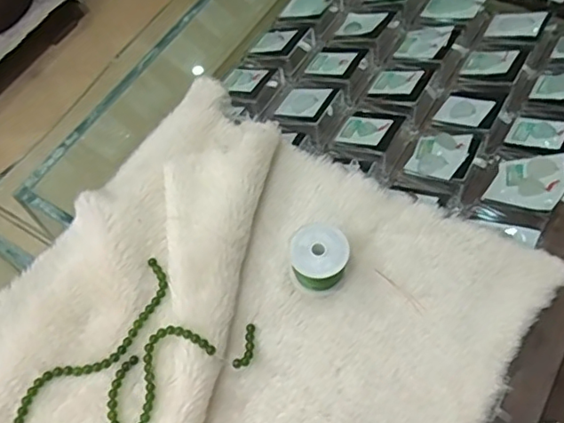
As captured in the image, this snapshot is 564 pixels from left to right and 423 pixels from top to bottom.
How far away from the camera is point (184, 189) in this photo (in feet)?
1.716

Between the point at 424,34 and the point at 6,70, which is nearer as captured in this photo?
the point at 424,34

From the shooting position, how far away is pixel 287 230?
0.532 m

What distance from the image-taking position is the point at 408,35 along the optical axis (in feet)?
2.563

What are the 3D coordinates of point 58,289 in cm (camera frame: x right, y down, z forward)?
(-19.3, 6.7, 49.9)

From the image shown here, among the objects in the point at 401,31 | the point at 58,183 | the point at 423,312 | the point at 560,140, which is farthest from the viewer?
the point at 401,31

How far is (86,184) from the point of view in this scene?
724 mm

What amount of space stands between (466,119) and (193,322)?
0.406m

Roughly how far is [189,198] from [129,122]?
298 mm

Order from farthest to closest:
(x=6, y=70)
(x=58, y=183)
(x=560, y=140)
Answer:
(x=6, y=70), (x=58, y=183), (x=560, y=140)

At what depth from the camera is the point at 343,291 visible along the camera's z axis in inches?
19.65

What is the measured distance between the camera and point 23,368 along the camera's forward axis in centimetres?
46.5

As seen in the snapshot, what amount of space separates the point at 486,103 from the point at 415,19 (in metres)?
0.192

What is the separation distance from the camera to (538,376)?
56.4 centimetres

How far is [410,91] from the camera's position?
69.3cm

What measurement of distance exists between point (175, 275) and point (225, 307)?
50mm

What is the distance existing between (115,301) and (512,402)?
1.280 feet

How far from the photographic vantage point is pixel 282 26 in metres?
0.807

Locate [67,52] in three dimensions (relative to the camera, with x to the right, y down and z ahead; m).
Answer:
(-0.680, -0.504, 1.835)

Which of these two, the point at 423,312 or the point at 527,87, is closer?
the point at 423,312

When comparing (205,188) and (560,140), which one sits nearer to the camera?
(205,188)

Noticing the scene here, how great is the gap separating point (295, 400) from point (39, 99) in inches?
63.37

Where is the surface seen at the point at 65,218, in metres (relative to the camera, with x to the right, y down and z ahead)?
(-0.212, 0.007, 0.566)
